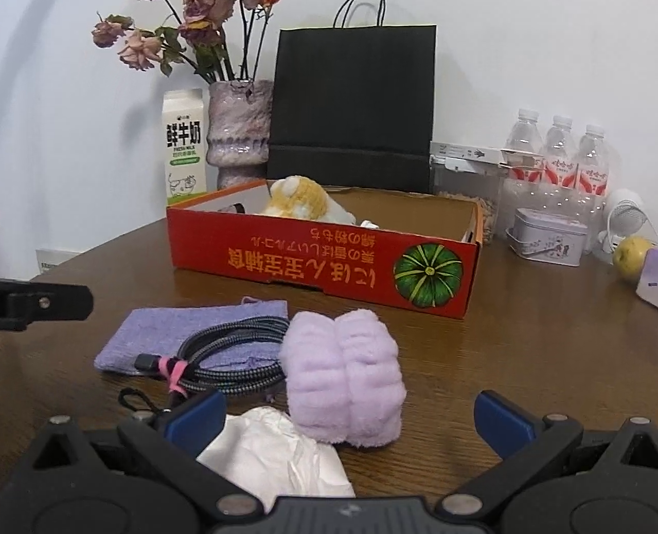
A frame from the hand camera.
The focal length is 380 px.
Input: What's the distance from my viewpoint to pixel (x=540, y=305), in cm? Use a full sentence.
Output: Pixel (x=540, y=305) appears at a camera distance of 35.2 cm.
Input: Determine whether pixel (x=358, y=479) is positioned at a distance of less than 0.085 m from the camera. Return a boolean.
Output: False
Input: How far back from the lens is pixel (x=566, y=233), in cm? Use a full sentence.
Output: The camera is separated from pixel (x=566, y=233) by 47.0 cm.
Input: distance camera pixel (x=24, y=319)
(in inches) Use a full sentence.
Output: Pixel (x=24, y=319) appears at a camera distance of 5.4 in.
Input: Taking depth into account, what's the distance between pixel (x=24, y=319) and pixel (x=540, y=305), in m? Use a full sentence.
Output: The Euclidean distance from pixel (x=24, y=319) to pixel (x=540, y=305) measures 0.423 m.
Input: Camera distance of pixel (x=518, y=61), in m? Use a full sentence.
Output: Seen from the camera, pixel (x=518, y=61) lies at a depth of 0.524 m.
